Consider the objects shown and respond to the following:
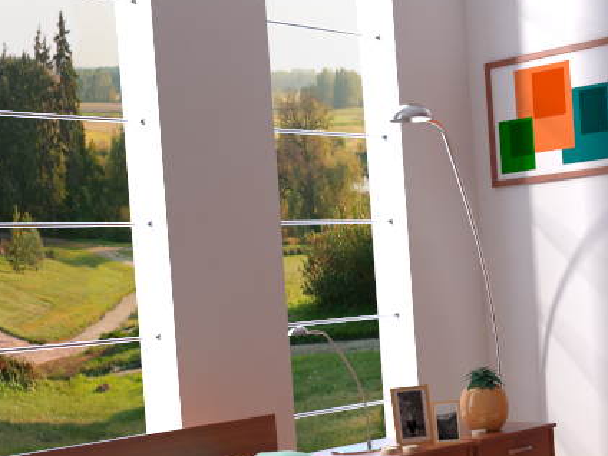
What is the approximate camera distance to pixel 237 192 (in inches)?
174

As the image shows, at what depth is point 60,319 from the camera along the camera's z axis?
20.4 ft

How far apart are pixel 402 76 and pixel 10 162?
209 centimetres

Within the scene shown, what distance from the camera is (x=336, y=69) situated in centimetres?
702

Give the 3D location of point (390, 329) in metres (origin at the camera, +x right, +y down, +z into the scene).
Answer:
(0.35, 0.41, 5.10)

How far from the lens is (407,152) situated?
507cm

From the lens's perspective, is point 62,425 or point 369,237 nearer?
point 62,425

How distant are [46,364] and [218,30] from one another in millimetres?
2375

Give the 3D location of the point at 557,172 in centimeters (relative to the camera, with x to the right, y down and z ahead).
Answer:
(101, -22, 506)

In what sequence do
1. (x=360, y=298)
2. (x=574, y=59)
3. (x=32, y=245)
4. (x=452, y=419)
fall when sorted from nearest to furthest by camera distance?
(x=452, y=419) → (x=574, y=59) → (x=32, y=245) → (x=360, y=298)

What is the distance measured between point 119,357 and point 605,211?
2643mm

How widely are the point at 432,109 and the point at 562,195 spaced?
2.09 feet

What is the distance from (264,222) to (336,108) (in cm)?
260

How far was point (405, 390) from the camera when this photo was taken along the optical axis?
4.14 metres

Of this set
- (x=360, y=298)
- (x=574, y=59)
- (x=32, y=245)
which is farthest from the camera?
(x=360, y=298)

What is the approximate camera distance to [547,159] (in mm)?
5095

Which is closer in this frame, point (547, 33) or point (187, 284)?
point (187, 284)

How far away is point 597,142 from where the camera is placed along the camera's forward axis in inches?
194

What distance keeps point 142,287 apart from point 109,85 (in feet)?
7.82

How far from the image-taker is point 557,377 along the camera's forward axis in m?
5.08

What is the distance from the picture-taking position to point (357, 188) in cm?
701

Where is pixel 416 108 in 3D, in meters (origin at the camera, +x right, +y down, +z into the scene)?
(0.40, -0.42, 4.48)

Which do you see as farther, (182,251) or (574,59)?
(574,59)
